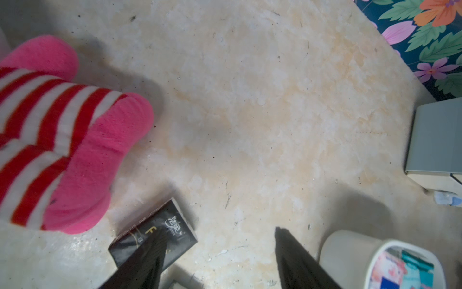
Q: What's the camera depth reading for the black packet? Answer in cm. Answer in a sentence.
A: Its depth is about 14.9 centimetres.
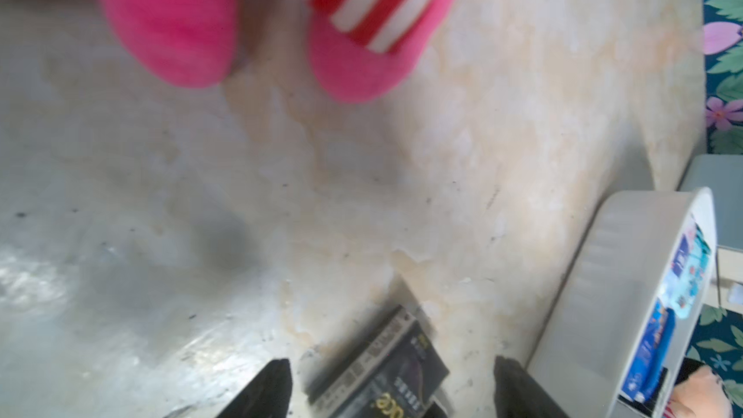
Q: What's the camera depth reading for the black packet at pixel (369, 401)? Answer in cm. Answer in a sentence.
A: Its depth is about 13.2 centimetres.
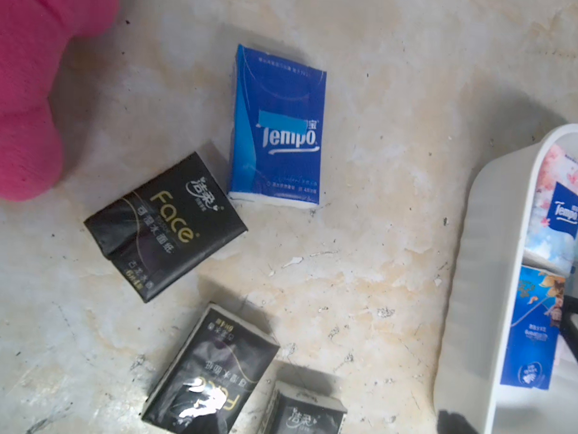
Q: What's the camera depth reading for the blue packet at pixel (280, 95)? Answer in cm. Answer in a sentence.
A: Its depth is about 17.3 centimetres.
